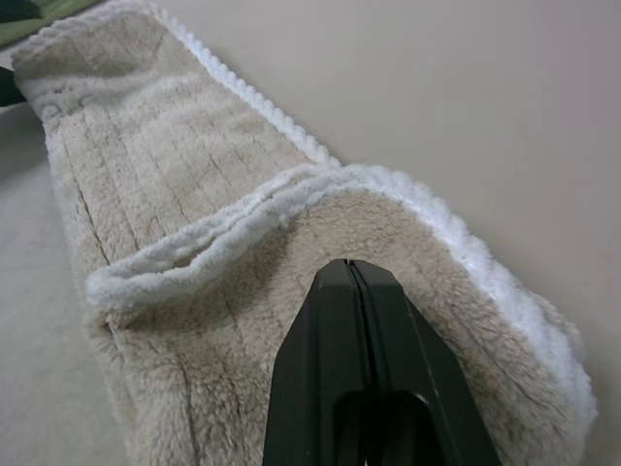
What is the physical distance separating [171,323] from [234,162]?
7.2cm

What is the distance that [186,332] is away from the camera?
90 mm

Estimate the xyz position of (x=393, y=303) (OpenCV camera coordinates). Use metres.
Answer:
(0.016, 0.013, 0.069)

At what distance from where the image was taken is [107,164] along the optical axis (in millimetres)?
153

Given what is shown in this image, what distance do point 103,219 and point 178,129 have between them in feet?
0.169

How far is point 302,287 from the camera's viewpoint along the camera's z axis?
0.098m

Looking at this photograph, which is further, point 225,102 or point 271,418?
point 225,102

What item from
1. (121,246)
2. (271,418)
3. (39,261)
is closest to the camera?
(271,418)

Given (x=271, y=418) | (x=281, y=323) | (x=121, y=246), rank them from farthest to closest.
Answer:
(x=121, y=246) → (x=281, y=323) → (x=271, y=418)

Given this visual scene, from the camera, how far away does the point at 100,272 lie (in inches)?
3.58

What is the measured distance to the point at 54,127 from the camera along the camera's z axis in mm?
171

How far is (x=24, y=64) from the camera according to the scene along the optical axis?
0.607 feet

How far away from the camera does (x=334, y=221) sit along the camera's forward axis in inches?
4.18

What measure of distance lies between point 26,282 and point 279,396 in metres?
0.147

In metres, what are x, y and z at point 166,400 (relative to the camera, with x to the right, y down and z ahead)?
(-0.028, 0.033, 0.076)

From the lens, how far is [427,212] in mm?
98

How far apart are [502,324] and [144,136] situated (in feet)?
0.493

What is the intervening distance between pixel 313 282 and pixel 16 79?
0.216 metres

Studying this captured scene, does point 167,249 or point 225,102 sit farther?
point 225,102

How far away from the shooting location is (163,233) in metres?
0.123

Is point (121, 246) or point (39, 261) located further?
point (39, 261)

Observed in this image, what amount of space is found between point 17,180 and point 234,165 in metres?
0.135

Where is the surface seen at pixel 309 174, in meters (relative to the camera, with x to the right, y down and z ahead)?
(0.001, -0.020, 0.129)
